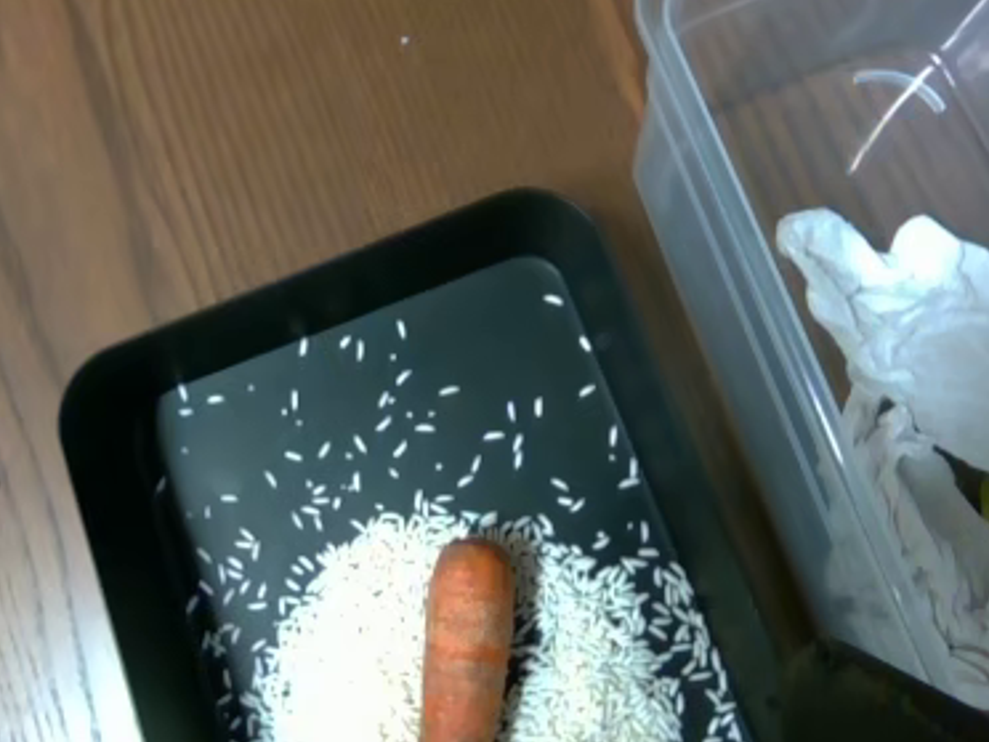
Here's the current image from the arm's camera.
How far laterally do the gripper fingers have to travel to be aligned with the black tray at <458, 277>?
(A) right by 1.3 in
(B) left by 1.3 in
A
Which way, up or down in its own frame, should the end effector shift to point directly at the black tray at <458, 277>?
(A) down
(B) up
A
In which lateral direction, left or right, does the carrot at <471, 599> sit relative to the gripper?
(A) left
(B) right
B
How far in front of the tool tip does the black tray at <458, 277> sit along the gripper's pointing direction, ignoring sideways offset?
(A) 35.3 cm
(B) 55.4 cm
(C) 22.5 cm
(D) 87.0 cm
C
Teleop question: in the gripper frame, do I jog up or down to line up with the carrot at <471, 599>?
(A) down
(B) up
A
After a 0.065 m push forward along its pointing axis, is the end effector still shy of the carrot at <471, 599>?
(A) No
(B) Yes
B
